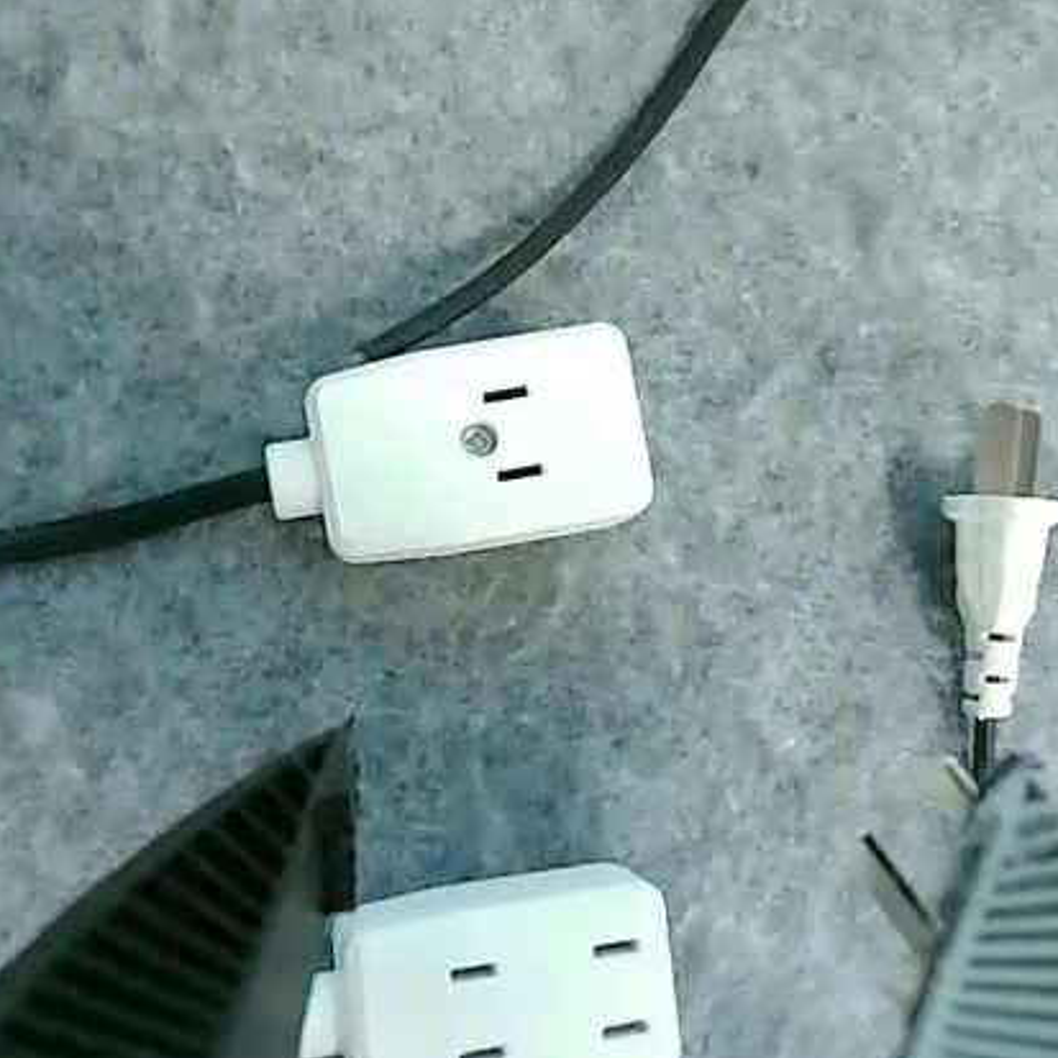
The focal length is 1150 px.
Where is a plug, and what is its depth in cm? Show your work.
Position in the image: (490, 444)
Opposite edges: (269, 482), (640, 417)
Size in pixels = √((640 - 269)² + (482 - 417)²) = 377 px
Actual size ≈ 6.1 cm
Depth = focal length · actual size / size in pixels = 1150 · 6.1 / 377 = 18.6 cm
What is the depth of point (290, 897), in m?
0.111
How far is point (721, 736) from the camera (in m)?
0.204
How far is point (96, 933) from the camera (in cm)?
9.8
